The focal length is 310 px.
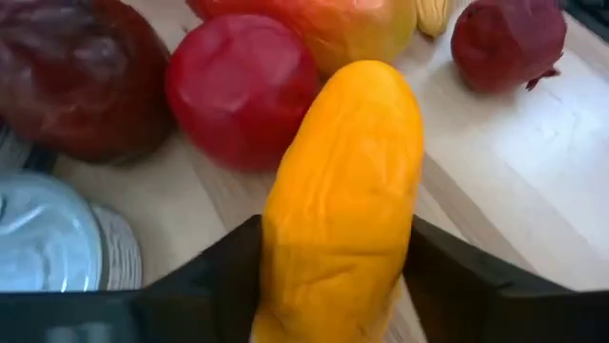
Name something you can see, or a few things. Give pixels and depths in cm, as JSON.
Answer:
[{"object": "orange mango", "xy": [344, 199], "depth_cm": 8.8}]

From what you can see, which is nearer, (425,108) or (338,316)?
(338,316)

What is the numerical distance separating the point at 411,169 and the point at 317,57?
0.077 m

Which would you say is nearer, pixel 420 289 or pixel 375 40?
pixel 420 289

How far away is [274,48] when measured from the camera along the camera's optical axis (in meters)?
0.113

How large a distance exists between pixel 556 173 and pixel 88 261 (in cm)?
20.3

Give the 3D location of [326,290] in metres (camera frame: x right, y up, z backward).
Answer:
(0.006, -0.031, -0.083)

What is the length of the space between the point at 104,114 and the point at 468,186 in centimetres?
15.9

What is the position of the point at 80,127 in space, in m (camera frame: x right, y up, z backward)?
(-0.084, 0.017, -0.113)

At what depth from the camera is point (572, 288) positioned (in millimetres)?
128

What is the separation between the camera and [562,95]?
0.528 ft

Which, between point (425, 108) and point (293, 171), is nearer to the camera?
point (293, 171)

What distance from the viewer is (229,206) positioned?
146 mm

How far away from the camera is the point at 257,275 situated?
89 millimetres

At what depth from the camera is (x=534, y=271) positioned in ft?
0.429

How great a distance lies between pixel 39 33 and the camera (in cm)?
9.8

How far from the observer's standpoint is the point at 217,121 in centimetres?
10.8

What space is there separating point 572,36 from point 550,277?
0.140 m
